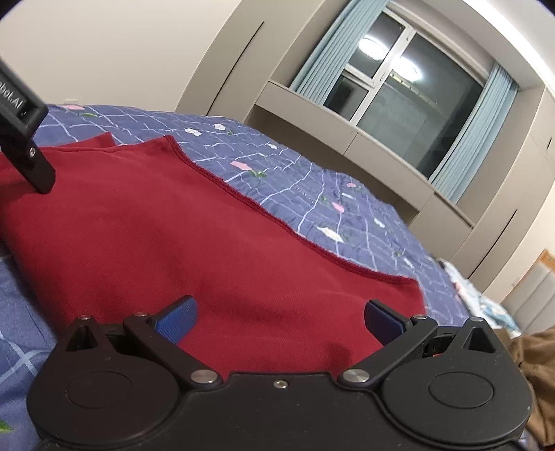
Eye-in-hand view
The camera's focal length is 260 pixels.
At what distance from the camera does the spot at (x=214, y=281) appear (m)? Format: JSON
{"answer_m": 0.156}

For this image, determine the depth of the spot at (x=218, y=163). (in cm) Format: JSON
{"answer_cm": 42.4}

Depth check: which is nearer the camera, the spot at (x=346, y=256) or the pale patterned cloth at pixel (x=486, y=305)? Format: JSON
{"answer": "spot at (x=346, y=256)"}

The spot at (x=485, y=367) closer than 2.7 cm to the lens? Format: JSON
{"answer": false}

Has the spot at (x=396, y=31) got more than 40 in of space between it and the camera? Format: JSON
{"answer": true}

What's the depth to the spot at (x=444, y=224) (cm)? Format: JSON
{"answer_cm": 161.4}

